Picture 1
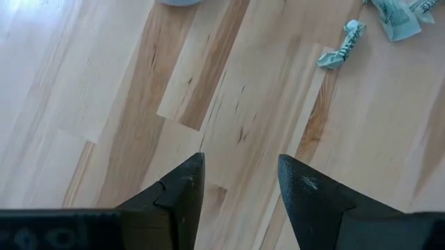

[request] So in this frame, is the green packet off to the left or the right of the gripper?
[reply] Right
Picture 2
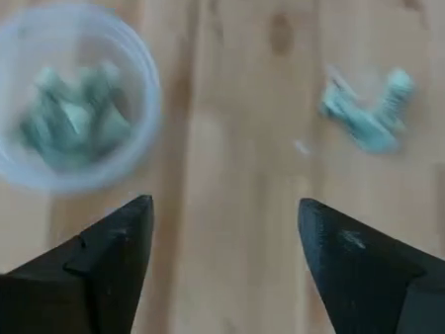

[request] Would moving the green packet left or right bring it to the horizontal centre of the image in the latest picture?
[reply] Right
